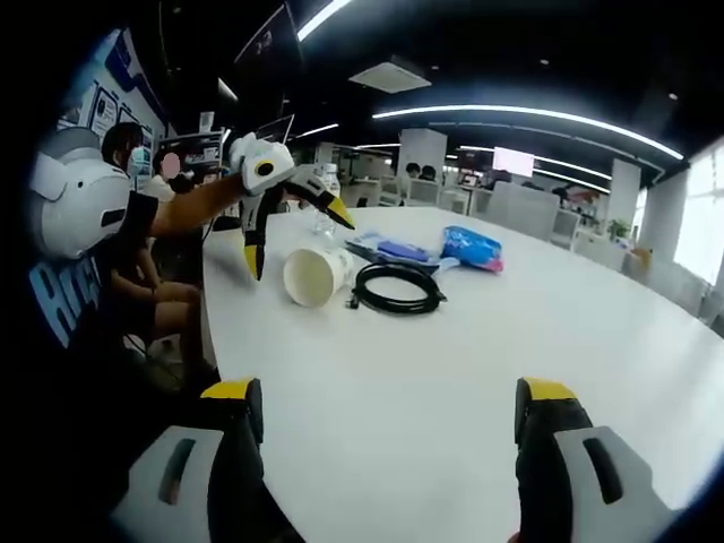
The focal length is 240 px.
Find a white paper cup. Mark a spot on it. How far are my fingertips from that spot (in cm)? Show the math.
Where the fingertips would meet: pixel (395, 370), depth ≈ 12.8 cm
White paper cup: pixel (315, 272), depth ≈ 27.9 cm
Forward = object depth − fingertip depth = 27.9 − 12.8 = 15.1 cm
Right of the fingertips ≈ -8.3 cm
Down from the fingertips ≈ -5.6 cm
Total distance = √(forward² + right² + down²) = √(15.1² + (-8.3)² + (-5.6)²) = 18.1 cm
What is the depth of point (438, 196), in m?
2.875
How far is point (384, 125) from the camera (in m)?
4.549
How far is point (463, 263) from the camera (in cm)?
46.8
